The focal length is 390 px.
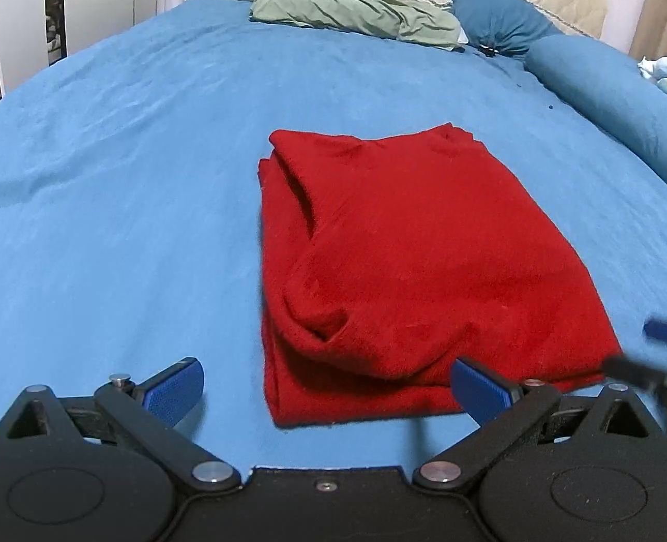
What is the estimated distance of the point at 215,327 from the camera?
0.596 ft

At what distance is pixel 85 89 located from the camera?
374 millimetres

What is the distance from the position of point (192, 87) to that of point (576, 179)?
1.705 feet

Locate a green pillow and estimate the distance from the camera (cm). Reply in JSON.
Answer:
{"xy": [357, 13], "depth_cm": 89.9}

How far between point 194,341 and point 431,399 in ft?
0.380

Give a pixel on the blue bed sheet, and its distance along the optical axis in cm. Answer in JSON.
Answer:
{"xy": [99, 198], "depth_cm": 23.7}

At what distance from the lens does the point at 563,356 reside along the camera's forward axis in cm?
17.2

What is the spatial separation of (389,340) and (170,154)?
25.0cm

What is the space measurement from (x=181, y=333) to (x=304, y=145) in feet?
0.525

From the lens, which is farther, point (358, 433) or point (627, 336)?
point (627, 336)

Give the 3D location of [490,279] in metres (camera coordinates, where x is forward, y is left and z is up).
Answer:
(0.172, -0.075, -0.004)

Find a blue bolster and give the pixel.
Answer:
(642, 121)

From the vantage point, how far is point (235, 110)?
0.380 metres

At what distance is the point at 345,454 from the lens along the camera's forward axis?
0.146 metres

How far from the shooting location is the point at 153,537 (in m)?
0.041

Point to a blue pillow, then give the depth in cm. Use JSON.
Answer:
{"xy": [497, 13], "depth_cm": 104.9}

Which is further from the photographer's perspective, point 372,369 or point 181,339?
point 181,339

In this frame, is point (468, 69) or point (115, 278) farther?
point (468, 69)

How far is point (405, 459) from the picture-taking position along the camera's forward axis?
0.148m

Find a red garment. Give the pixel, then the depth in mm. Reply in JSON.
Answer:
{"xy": [408, 270], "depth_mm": 171}

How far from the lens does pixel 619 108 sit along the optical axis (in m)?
0.617

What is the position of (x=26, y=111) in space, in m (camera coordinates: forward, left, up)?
(0.305, 0.357, 0.187)
